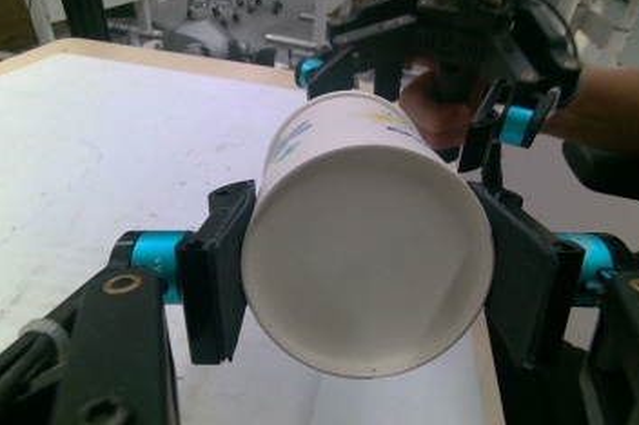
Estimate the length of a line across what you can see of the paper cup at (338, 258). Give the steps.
Actual size ≈ 5.0 cm
Endpoints: (263, 326), (444, 166)
Apparent size = √((444 − 263)² + (326 − 166)²) = 242 px
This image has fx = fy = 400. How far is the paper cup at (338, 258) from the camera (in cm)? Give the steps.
Distance from the camera = focal length × actual size ÷ apparent size = 400 × 5.0 ÷ 242 = 8.3 cm
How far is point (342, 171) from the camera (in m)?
0.077
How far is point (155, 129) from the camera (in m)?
0.385
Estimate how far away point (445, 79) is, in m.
0.229
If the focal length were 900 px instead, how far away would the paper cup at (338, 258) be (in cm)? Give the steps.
Distance from the camera = focal length × actual size ÷ apparent size = 900 × 5.0 ÷ 242 = 18.6 cm
